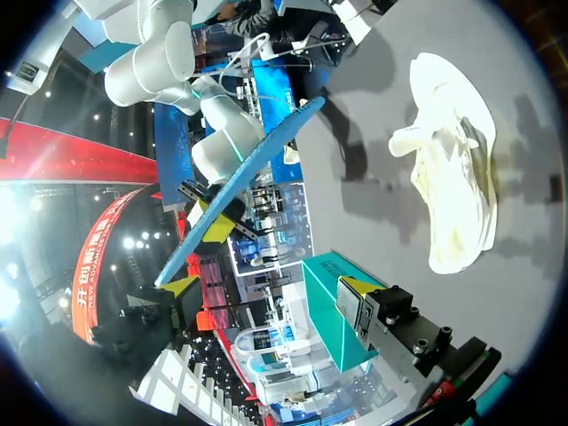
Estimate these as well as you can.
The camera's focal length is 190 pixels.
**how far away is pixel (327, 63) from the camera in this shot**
Estimated at 145 cm.

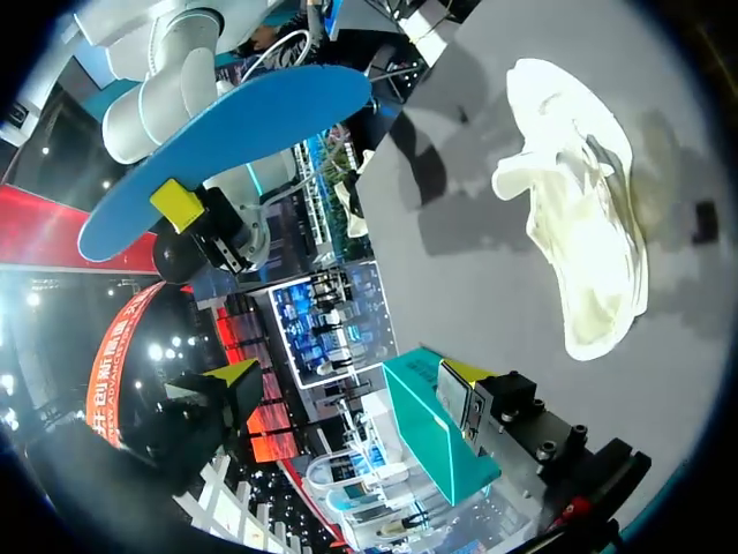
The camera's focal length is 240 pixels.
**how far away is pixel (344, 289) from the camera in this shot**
Estimated at 582 cm.

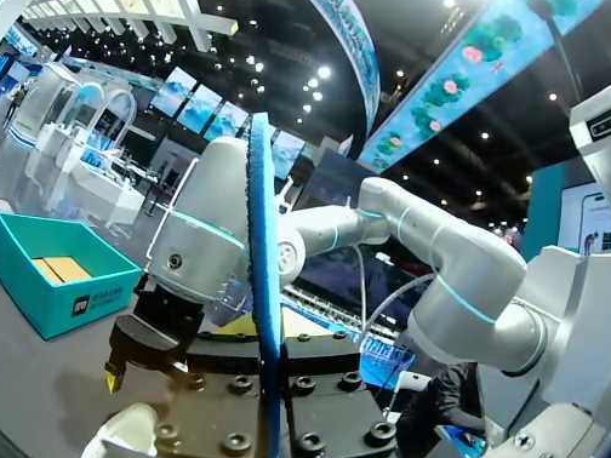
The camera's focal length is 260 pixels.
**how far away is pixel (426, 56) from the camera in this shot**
Estimated at 344 cm.

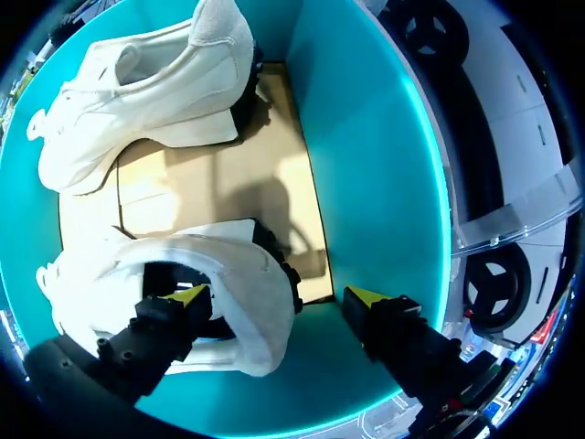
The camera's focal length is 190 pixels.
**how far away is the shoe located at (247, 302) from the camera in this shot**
Estimated at 7 cm.

